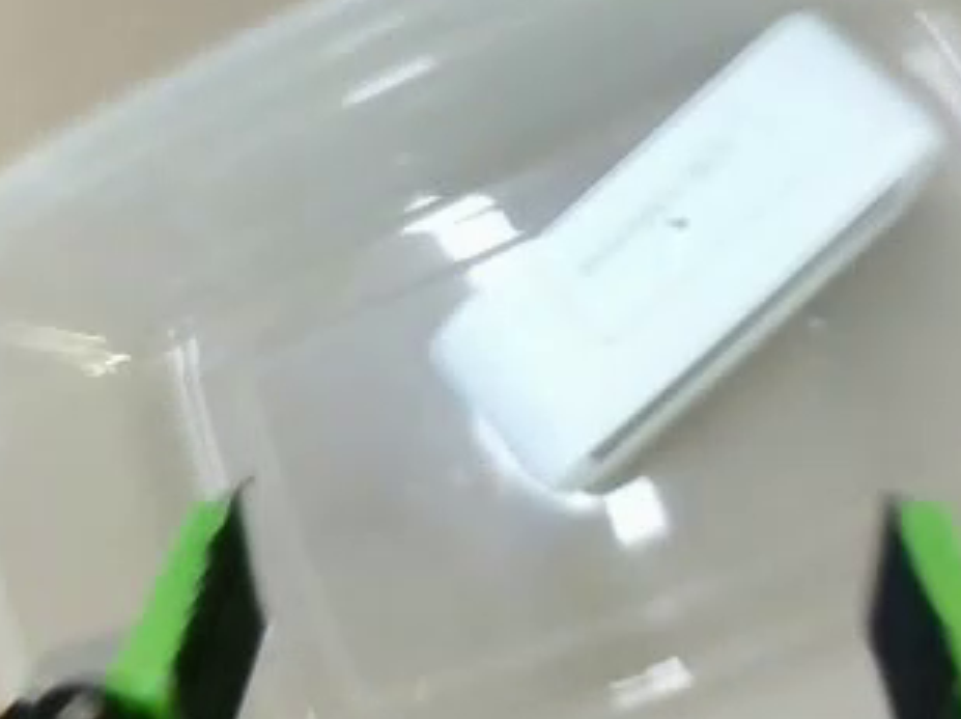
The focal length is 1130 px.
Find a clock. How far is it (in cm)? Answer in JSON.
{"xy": [688, 247], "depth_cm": 26.4}
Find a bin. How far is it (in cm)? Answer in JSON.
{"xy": [69, 337], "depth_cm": 31.4}
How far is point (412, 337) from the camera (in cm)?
34.5
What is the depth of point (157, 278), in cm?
32.8
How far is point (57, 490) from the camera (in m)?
0.29
